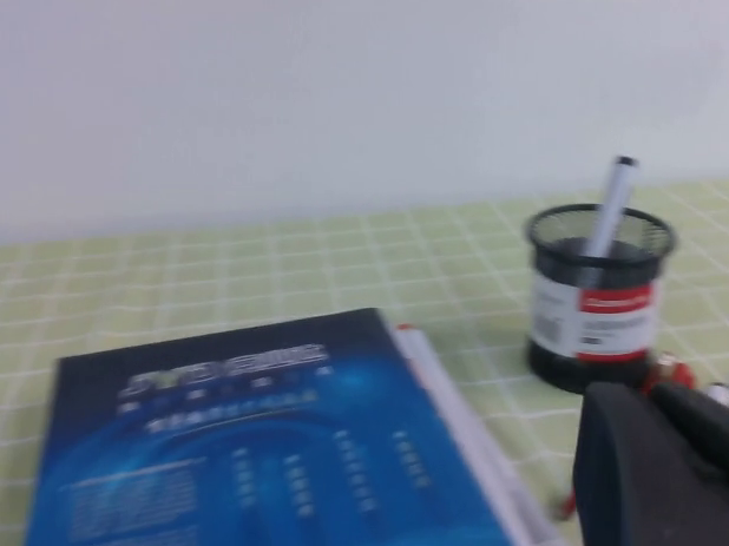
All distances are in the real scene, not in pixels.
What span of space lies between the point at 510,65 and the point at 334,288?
29.7cm

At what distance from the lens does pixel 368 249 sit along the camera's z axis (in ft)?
2.24

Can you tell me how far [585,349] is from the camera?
1.493 feet

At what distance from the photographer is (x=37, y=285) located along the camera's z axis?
2.154 feet

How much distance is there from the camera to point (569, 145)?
774 mm

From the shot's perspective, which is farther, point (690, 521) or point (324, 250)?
point (324, 250)

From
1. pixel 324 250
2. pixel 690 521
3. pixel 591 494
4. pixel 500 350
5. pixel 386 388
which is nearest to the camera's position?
pixel 690 521

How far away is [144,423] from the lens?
0.40m

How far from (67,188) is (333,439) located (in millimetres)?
476

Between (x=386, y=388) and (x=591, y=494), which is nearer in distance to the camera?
(x=591, y=494)

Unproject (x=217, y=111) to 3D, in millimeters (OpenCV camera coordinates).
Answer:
(-143, -158, 702)

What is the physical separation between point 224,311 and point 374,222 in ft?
0.70

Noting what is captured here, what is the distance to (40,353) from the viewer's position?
55.4cm

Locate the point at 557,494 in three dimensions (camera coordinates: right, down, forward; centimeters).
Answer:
(10.5, 12.1, 39.0)

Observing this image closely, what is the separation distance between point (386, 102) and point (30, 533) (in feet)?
1.70

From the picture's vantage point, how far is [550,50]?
71.7cm

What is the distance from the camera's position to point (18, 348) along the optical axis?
0.56 meters

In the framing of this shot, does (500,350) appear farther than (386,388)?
Yes

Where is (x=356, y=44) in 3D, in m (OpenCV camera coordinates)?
(-0.007, -0.218, 0.688)

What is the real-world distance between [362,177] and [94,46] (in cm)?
28.2

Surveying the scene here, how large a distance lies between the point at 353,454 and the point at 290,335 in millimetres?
123

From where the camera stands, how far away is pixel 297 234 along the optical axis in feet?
2.38

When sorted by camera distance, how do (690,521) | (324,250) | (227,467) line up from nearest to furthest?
(690,521) → (227,467) → (324,250)
